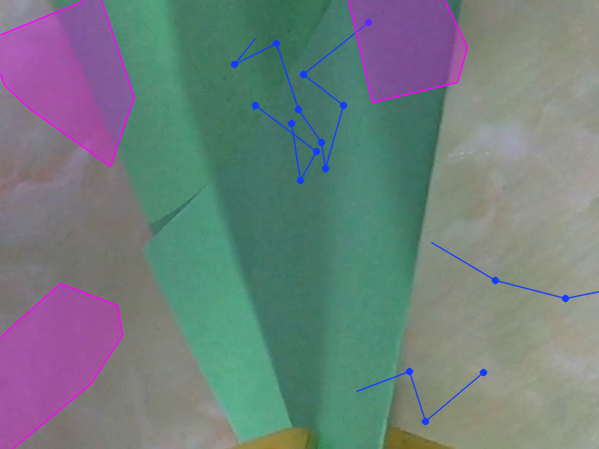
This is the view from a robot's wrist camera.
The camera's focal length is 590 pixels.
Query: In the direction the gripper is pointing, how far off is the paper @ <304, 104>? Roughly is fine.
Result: 41 millimeters.
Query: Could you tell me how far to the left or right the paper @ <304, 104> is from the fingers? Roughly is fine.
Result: 7 millimeters to the left.
